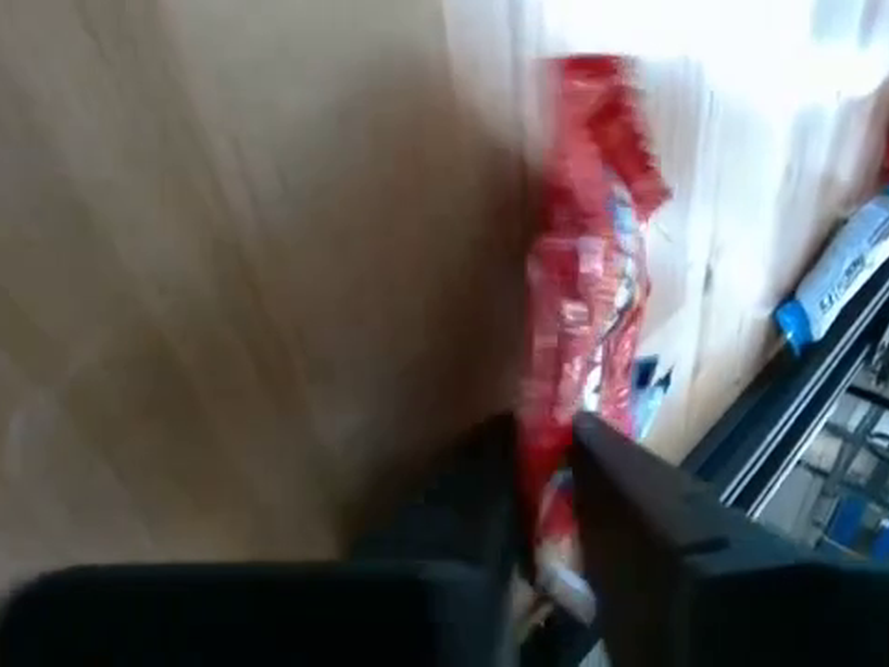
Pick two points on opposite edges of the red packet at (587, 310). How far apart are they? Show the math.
Actual span: about 8.1 cm
Opposite edges: (559, 543), (619, 55)
Span in the image = sqrt((619 - 559)^2 + (543 - 55)^2) = 492 px
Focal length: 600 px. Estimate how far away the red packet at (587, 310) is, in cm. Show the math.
Depth = focal length * actual span / span in the image = 600 * 8.1 / 492 = 9.9 cm
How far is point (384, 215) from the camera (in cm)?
9.0
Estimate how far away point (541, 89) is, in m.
0.10
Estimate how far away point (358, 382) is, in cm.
9.9
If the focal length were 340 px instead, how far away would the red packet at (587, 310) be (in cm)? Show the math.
Depth = focal length * actual span / span in the image = 340 * 8.1 / 492 = 5.6 cm
